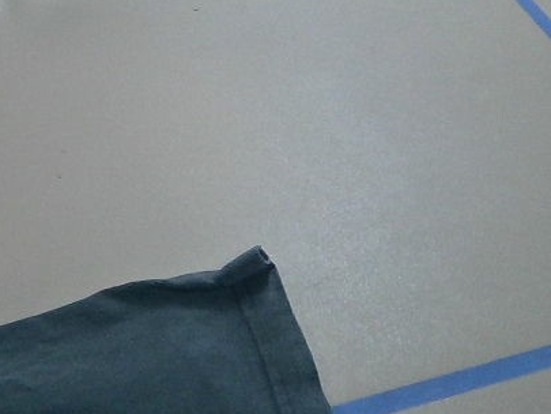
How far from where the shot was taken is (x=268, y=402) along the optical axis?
269mm

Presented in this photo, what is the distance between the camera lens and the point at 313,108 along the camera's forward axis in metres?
0.395

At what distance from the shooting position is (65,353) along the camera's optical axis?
0.946ft

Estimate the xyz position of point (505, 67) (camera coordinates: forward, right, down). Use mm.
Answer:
(406, 142, -86)

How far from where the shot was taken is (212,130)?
388 mm

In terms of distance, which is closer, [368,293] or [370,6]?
[368,293]

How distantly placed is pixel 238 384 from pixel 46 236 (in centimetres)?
14.4

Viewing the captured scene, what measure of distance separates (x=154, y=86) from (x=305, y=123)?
0.107 m

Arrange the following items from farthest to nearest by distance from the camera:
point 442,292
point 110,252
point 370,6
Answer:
point 370,6 → point 110,252 → point 442,292

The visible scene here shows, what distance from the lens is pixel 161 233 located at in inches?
13.31

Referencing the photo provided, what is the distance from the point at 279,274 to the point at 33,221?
145 millimetres

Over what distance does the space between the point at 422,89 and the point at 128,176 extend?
187 millimetres

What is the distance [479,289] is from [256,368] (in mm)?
113

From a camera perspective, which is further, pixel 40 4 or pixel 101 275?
pixel 40 4

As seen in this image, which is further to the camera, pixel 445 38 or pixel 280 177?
pixel 445 38

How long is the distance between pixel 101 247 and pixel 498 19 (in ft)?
0.986

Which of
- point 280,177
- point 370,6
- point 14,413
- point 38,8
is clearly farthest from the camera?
point 38,8

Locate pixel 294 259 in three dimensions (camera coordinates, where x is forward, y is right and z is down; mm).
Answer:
(322, 10, 27)

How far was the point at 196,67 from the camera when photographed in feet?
1.405

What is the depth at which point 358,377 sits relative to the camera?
0.279 m

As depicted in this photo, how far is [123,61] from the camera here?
0.437 m

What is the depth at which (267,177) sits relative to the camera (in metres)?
0.360

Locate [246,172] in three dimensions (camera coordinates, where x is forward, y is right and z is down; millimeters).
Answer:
(364, -17, -20)
